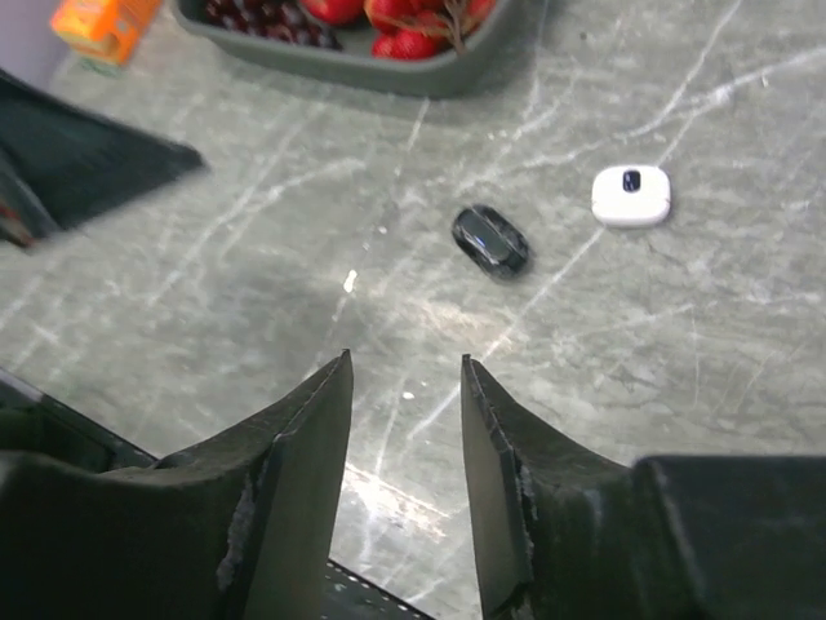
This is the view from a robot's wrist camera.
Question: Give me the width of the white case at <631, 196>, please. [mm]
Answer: approx. 53 millimeters

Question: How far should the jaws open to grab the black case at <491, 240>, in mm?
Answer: approx. 39 millimeters

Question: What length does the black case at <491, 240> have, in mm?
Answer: approx. 65 millimeters

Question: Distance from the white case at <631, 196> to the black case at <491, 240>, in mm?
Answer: approx. 104 millimeters

